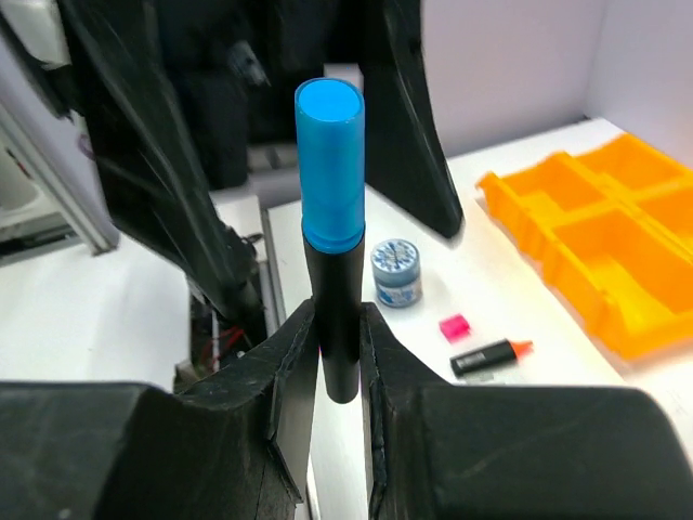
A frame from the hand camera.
Query: I need to know which is nearer the camera, the blue cap @ column 331, row 173 or the point at column 611, row 94. Reply in plain English.
Result: The blue cap @ column 331, row 173 is the nearer one.
Query: i need the depth for the orange-capped marker @ column 489, row 355
(Unit: mm) Reply in plain English.
Result: Looks like 496 mm.
Query: Report the depth value at the point at column 446, row 77. (Unit: mm) Reply in plain English.
Result: It's about 775 mm away.
Query: Find the depth of the grey-blue roll @ column 395, row 272. (Unit: mm) Reply in plain English.
Result: About 544 mm from the camera.
Query: Which one is more in the foreground, the pink square @ column 454, row 326 or the point at column 13, row 326? Reply in plain English.
Result: Should be the pink square @ column 454, row 326.
Query: Could you tell me how far apart the blue cap @ column 331, row 173 and the point at column 446, row 77 really are? (Unit: mm) Reply in plain English.
Result: Straight line: 768 mm.
Query: What's the distance between the grey-blue roll @ column 395, row 272 and the pink square @ column 454, row 326? (Unit: mm) Reply in plain English.
Result: The distance is about 101 mm.
